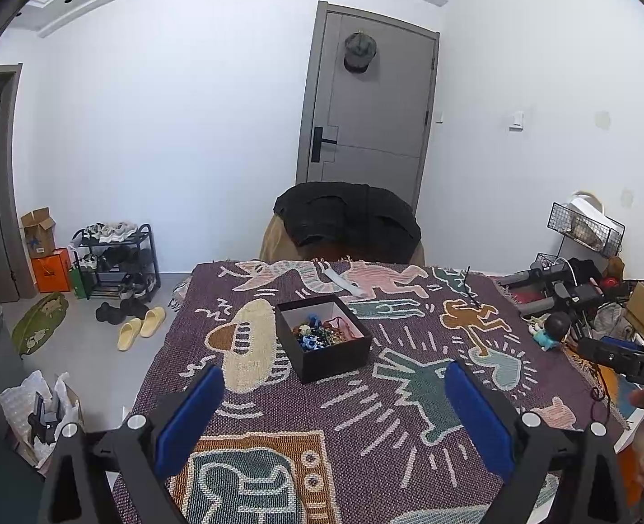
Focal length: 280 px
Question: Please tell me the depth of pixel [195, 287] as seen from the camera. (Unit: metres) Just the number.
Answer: 0.534

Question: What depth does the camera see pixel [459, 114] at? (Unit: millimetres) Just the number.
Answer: 1391

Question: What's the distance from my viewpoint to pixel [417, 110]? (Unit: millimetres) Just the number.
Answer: 1675

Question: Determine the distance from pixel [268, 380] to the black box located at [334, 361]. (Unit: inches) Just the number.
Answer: 3.8

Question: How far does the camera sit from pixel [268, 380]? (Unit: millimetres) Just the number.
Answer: 350

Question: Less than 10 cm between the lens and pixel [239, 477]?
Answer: No

